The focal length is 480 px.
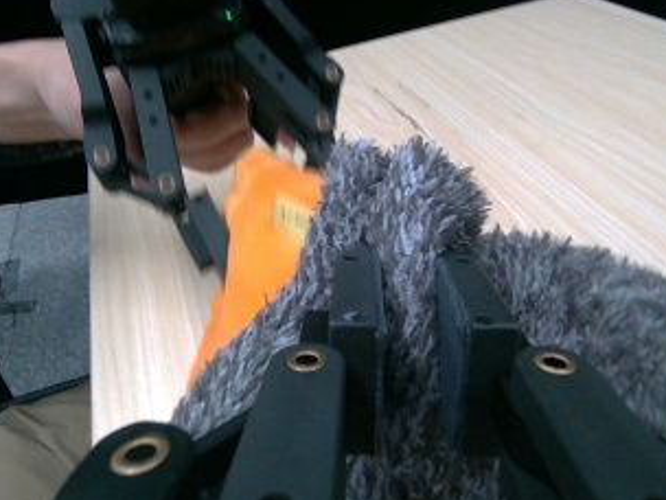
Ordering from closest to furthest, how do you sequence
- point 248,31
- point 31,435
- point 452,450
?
point 452,450 → point 248,31 → point 31,435

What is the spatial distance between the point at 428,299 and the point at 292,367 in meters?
0.034

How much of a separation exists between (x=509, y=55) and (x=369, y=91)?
0.154m

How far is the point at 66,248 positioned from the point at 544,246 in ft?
5.013

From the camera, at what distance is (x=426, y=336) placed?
0.285 ft

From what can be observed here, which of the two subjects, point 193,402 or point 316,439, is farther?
point 193,402

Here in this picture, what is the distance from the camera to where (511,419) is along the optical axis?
6.8 centimetres

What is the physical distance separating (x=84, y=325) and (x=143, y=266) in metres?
1.007

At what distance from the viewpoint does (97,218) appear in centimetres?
35.6

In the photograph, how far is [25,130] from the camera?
0.910ft

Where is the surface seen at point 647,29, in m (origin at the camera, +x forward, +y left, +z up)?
(0.491, -0.337, 0.236)

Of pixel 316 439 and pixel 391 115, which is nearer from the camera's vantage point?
pixel 316 439

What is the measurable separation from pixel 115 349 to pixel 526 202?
10.46 inches

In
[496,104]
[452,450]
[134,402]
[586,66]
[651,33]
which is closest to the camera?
[452,450]

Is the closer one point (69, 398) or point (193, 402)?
point (193, 402)

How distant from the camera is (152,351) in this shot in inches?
10.22

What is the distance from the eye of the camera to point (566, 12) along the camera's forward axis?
54.9 centimetres

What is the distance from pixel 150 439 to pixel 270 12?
176 mm

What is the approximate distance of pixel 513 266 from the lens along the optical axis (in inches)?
4.10

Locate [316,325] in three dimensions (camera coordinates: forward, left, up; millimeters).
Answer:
(84, 3, -13)

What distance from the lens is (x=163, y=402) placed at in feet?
0.776

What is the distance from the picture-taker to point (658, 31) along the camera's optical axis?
482 mm

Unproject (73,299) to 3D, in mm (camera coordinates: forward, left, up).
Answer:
(1250, 666, -127)
